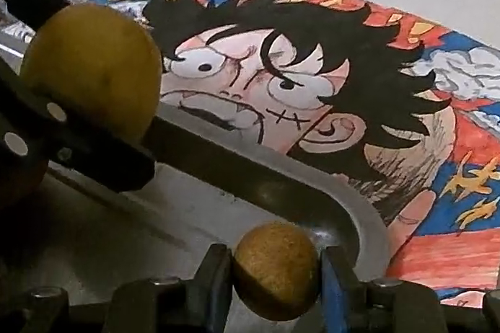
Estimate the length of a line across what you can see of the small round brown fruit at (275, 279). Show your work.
True size ≈ 2.8 cm
Edge pixels: (275, 220), (275, 322)
Size in pixels = 322 − 220 = 102 px
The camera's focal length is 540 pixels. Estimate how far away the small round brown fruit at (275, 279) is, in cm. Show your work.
Distance from the camera = focal length × true size / size in pixels = 540 × 2.8 / 102 = 14.8 cm
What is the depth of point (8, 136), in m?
0.12
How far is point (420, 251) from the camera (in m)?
0.20
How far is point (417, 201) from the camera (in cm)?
22.2
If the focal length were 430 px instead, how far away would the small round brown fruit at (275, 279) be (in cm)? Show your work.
Distance from the camera = focal length × true size / size in pixels = 430 × 2.8 / 102 = 11.8 cm
